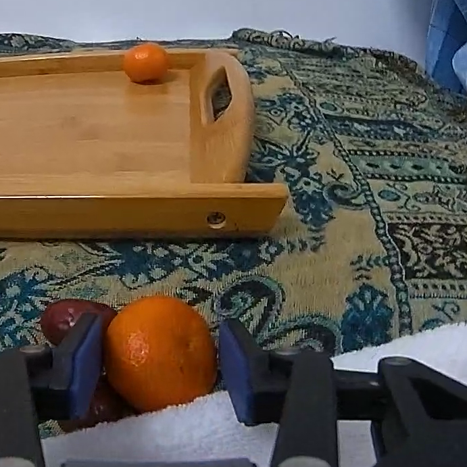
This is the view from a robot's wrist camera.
Using top-left origin pixel coordinates, which of the bright mandarin @ (161, 353) or the small tangerine @ (145, 63) has the maximum vertical coordinate?

the bright mandarin

After spinning the image a half circle, would the small tangerine @ (145, 63) lie left or right of centre?

right

Cropping away the half of the image with the bright mandarin @ (161, 353), which half would be kept, left or right?

right

